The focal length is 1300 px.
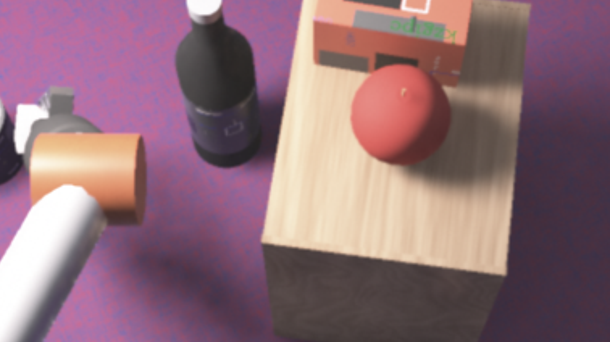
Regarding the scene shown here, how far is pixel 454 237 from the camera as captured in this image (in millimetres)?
1069

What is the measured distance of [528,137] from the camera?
1.423m

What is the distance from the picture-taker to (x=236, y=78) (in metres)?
1.238

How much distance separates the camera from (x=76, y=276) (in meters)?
0.976

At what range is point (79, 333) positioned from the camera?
1.348 meters

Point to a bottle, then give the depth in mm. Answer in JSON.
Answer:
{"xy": [218, 84], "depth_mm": 1234}

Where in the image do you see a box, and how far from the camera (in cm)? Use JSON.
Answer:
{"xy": [391, 18], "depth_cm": 105.5}
